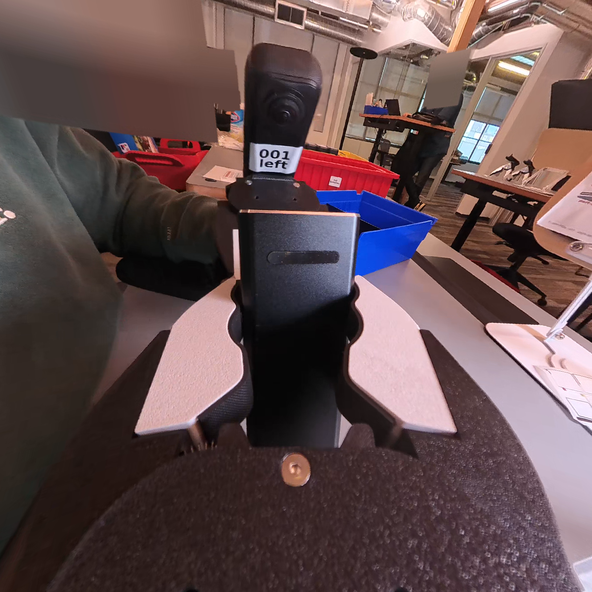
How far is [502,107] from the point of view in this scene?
478.9 centimetres

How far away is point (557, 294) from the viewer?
2.508 m

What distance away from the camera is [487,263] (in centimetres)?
291.6

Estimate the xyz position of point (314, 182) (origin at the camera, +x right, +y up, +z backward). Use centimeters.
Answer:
(6.1, 38.4, -84.1)

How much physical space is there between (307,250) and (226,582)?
0.085 metres

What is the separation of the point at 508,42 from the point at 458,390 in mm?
6472

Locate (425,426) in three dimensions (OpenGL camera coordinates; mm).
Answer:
(32, -32, -61)

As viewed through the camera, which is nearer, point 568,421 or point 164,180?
point 568,421

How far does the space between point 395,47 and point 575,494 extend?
22.205ft

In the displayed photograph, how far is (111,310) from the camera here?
0.888 ft

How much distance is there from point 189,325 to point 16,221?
0.646ft

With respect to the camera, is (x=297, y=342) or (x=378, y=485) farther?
(x=297, y=342)

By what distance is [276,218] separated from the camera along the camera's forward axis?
0.089 m

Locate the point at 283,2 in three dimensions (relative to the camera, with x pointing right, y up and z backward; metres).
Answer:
(-0.235, 5.526, -4.679)

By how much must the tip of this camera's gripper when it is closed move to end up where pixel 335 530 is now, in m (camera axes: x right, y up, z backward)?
(0.007, -0.048, 0.102)

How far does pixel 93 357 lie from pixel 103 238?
7.43 inches

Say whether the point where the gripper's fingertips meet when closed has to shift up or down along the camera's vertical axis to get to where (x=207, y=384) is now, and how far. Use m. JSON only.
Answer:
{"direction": "down", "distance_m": 0.034}

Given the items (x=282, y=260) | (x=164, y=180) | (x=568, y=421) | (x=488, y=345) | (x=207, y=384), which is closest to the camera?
(x=207, y=384)

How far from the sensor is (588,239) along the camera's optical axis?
0.300m

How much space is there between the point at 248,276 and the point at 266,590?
7.9 centimetres

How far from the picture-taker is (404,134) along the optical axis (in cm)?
479.5

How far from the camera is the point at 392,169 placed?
365.7cm

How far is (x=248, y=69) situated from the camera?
0.443 feet

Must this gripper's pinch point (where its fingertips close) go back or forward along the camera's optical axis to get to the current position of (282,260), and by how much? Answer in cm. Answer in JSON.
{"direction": "back", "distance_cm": 5.0}

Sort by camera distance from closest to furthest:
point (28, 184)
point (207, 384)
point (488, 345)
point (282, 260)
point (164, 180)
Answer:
1. point (207, 384)
2. point (282, 260)
3. point (28, 184)
4. point (488, 345)
5. point (164, 180)

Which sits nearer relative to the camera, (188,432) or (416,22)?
(188,432)

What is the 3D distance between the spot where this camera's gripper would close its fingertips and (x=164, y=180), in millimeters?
1015
